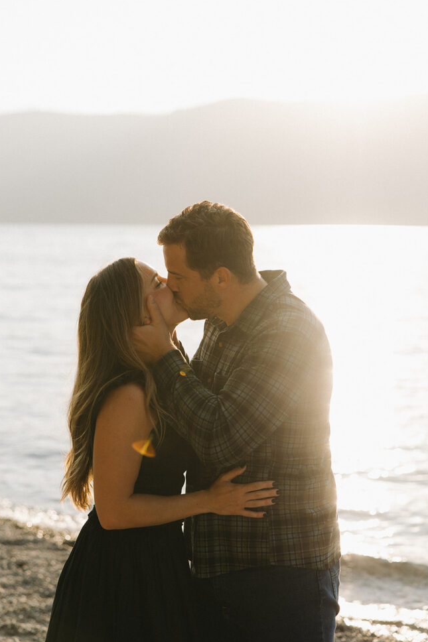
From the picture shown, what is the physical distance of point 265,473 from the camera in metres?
2.51

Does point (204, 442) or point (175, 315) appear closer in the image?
point (204, 442)

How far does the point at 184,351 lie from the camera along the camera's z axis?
3160mm

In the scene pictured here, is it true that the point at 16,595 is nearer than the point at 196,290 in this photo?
No

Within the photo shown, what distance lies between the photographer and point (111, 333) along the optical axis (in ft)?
8.55

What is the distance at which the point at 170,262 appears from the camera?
2.82 meters

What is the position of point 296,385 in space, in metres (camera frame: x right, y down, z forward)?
(0.27, 0.21, 2.45)

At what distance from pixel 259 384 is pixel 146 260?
149ft

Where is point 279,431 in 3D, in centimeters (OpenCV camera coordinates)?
(22, 37, 249)

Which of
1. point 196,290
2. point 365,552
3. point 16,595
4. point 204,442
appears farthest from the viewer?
point 365,552

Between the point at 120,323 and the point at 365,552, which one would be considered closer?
the point at 120,323

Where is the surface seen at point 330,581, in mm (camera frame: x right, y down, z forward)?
(412, 921, 2623)

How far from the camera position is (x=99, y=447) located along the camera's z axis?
2490 millimetres

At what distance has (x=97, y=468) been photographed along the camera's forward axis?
99.0 inches

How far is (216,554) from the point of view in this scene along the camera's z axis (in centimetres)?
255

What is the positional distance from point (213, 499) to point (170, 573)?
0.35m

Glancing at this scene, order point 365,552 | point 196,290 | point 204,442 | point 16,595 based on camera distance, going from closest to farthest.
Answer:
point 204,442 → point 196,290 → point 16,595 → point 365,552

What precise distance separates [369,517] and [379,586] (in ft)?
5.20

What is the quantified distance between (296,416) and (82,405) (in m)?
0.74

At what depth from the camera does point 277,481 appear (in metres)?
2.50

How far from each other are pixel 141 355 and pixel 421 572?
4594 millimetres

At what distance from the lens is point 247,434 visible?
235 centimetres

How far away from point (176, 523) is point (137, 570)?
22cm
